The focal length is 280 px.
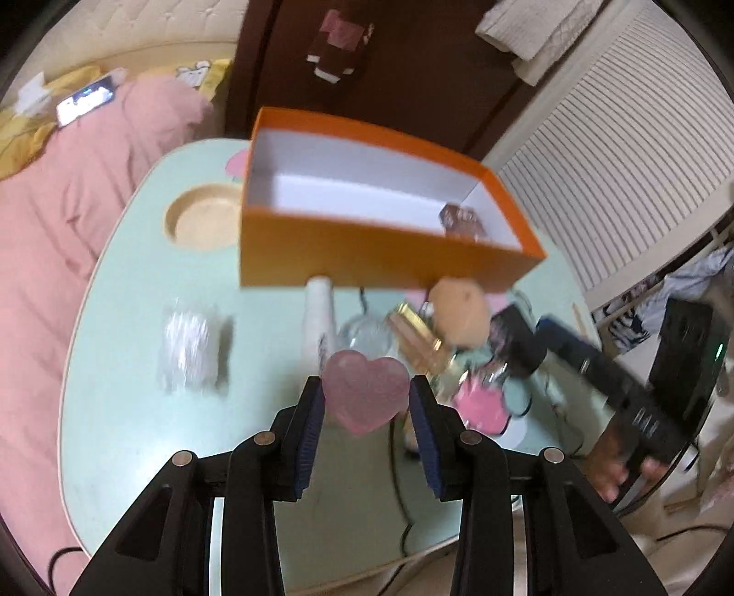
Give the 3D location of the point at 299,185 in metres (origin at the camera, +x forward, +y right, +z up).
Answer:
(0.235, -0.061, 0.115)

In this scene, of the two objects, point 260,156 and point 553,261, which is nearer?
point 260,156

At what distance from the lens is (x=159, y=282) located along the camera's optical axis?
14.9cm

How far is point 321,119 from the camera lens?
7.39 inches

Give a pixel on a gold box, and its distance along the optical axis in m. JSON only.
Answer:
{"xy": [417, 334], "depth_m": 0.190}

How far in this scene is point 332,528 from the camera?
12.2cm

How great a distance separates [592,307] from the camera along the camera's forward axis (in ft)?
1.570

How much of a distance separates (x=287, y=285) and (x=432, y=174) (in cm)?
19.1

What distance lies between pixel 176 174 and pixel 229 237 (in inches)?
3.83

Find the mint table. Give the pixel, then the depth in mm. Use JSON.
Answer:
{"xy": [137, 412], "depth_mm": 110}

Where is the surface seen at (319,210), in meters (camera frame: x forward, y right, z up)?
(0.231, -0.041, 0.086)

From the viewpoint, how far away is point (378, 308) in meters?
0.205

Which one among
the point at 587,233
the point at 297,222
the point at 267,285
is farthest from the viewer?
the point at 587,233

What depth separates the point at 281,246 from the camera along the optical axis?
14.6cm

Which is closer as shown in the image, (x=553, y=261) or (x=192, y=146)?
(x=192, y=146)

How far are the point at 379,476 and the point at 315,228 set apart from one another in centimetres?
14.5

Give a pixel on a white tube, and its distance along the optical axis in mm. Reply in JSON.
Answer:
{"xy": [318, 316], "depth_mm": 168}

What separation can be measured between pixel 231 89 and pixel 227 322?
0.696 meters

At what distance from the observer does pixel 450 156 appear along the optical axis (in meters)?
0.244

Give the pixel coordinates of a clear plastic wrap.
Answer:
(188, 348)

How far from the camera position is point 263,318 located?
0.167 metres

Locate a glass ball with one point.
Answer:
(367, 334)

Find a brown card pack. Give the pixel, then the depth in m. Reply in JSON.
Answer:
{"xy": [461, 220], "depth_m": 0.273}
